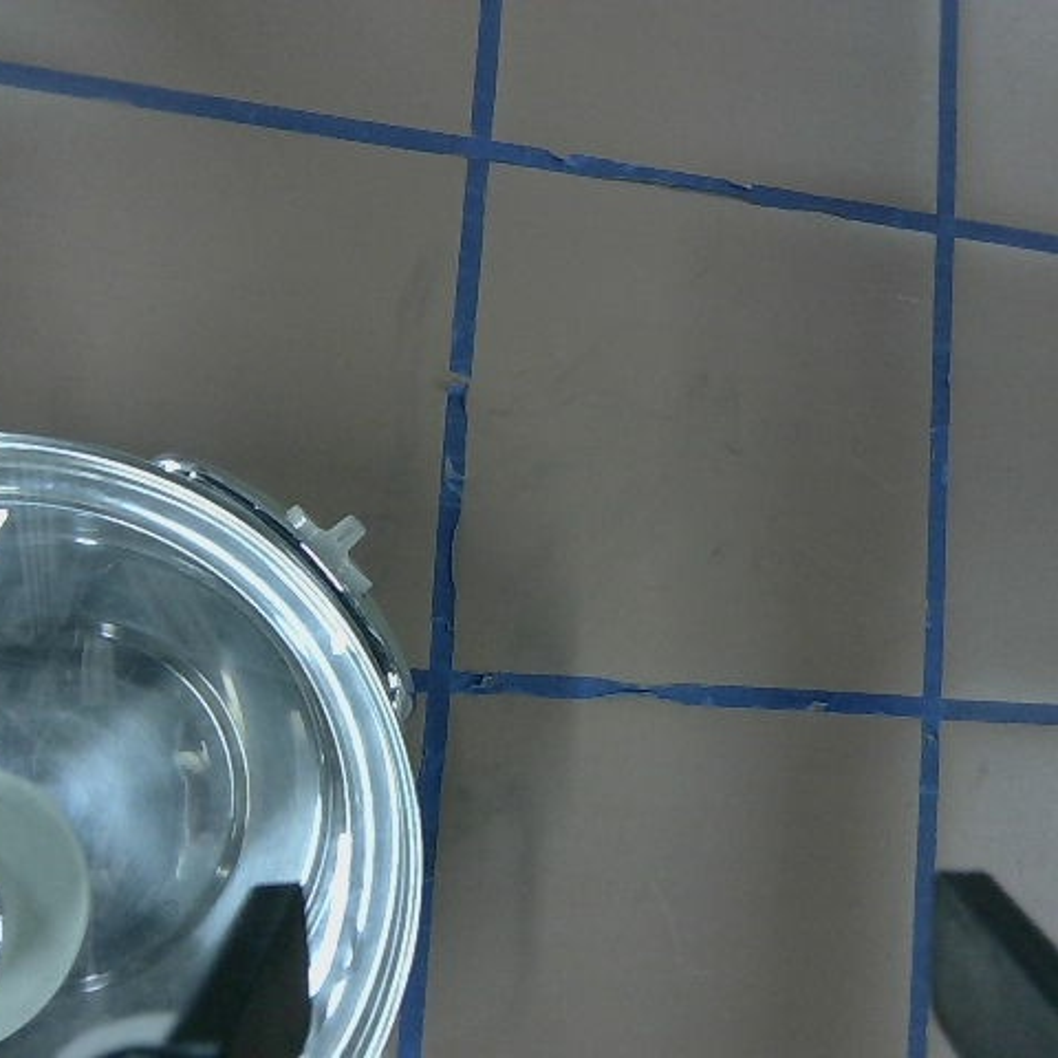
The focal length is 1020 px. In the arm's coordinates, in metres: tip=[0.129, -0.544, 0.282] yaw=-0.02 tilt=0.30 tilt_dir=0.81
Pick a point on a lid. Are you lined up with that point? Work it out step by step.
Lid: at (115, 704)
Where the gripper would land: (434, 750)
Offset right in the image ≈ -0.121 m
Offset up in the image ≈ 0.025 m
Image right, in the arm's axes = (cos(yaw), sin(yaw)) = (cos(-0.02), sin(-0.02)) = (1.000, -0.020)
Image up, in the arm's axes = (-sin(yaw), cos(yaw)) = (0.020, 1.000)
Move = offset right * image right + offset up * image up = -0.121 * (1.000, -0.020) + 0.025 * (0.020, 1.000) = (-0.120, 0.027) m
New position = tip + move = (0.129, -0.544) + (-0.120, 0.027) = (0.009, -0.517) m
Distance to move = sqrt((-0.120)^2 + 0.027^2) = 0.123 m
Lined up (within 0.02 m)? 0.123 >= 0.02, so no
